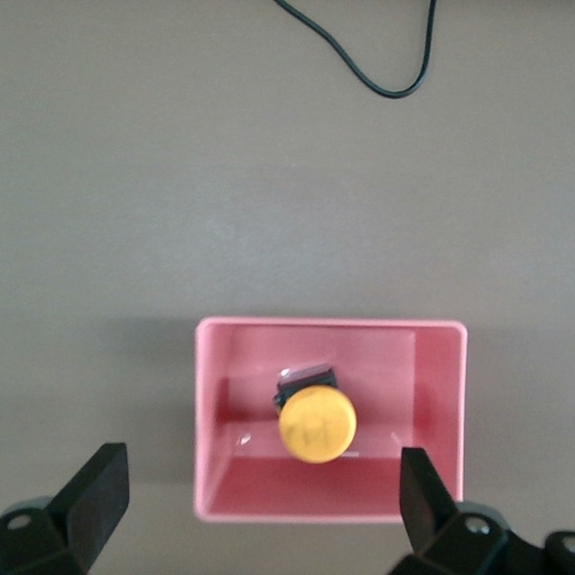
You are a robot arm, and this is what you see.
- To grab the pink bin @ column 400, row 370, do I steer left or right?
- Right
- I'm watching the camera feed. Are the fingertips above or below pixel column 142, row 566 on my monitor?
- Above
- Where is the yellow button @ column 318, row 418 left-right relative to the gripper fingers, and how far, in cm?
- Right: 2.1 centimetres
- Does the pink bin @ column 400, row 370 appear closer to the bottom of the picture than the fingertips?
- No
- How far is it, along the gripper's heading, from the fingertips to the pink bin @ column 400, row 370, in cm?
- About 15.2 centimetres
